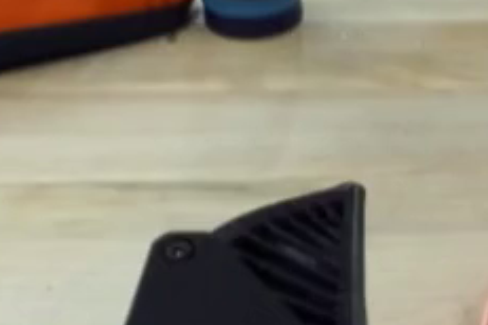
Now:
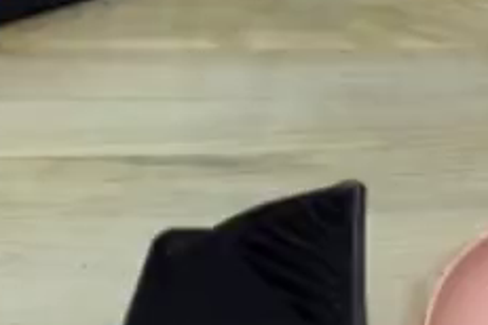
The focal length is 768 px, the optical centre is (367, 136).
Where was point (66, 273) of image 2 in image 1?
[25, 297]
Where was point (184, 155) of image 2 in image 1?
[184, 181]
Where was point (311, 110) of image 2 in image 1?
[333, 140]
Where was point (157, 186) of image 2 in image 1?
[149, 210]
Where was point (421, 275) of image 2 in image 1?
[471, 297]
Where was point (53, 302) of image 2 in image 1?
out of view
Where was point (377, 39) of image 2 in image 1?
[405, 80]
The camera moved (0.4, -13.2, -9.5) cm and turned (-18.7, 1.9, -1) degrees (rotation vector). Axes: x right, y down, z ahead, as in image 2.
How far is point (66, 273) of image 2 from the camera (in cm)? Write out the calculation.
Same point in image 1: (25, 297)
Lens distortion: small
With the camera's turn undone = (25, 297) rotated by (18.7, -1.9, 1) degrees = (-2, 38)
Shift in y = 38 − 273 = -235 px
Pixels from centre = 38 − 136 = -98 px
Depth = (focal length × move down − pixels from centre × move ahead) ÷ shift = (768 × (-13.2) − (-98) × (-9.5)) ÷ (-235) = (-10137.6 − 931) ÷ (-235) = -11068.6 ÷ (-235) = 47.1 cm
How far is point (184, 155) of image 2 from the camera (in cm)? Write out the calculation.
Same point in image 1: (184, 181)
Lens distortion: small
With the camera's turn undone = (184, 181) rotated by (18.7, -1.9, 1) degrees = (151, -79)
Shift in y = -79 − 155 = -234 px
Pixels from centre = -79 − 136 = -215 px
Depth = (focal length × move down − pixels from centre × move ahead) ÷ shift = (768 × (-13.2) − (-215) × (-9.5)) ÷ (-234) = (-10137.6 − 2042.5) ÷ (-234) = -12180.1 ÷ (-234) = 52.1 cm
